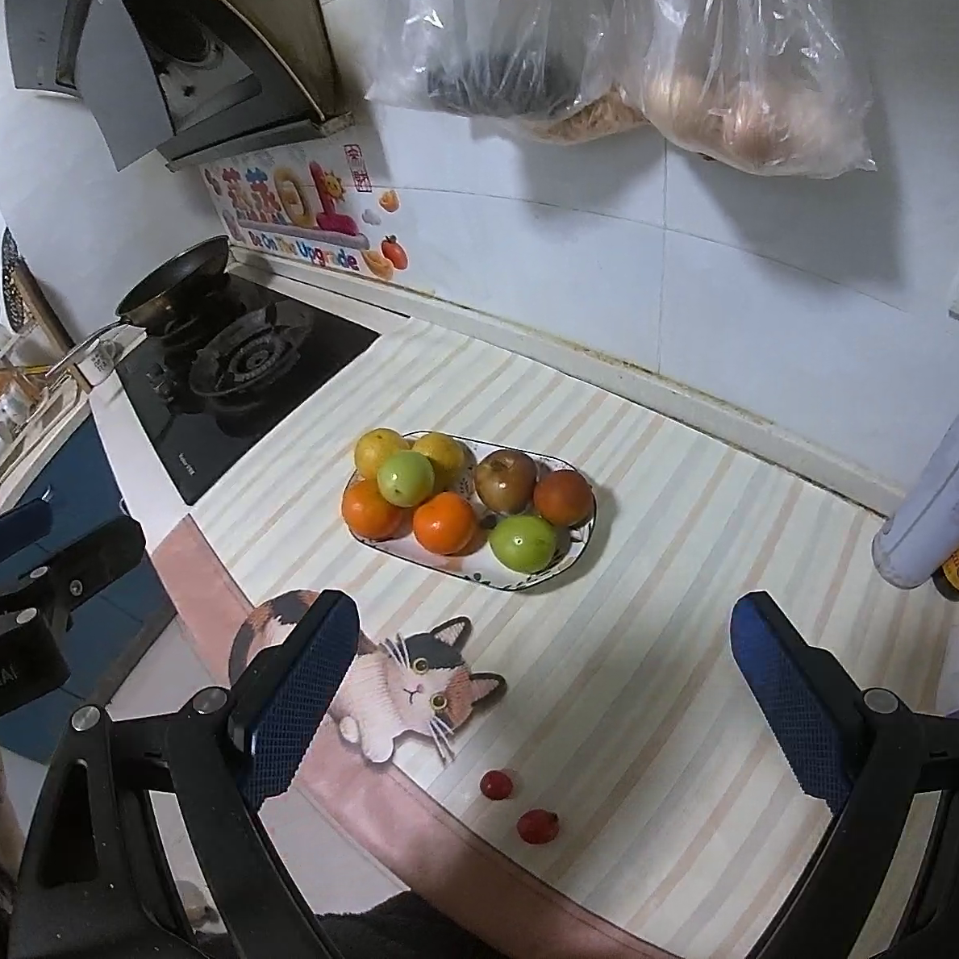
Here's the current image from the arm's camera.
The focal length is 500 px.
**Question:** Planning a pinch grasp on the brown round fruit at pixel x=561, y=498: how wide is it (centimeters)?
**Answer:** about 5.2 cm

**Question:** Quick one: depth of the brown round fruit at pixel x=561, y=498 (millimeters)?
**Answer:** about 448 mm

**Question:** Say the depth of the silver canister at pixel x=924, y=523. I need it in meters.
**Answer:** about 0.343 m

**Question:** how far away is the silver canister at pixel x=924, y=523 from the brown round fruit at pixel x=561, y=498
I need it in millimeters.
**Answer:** about 337 mm

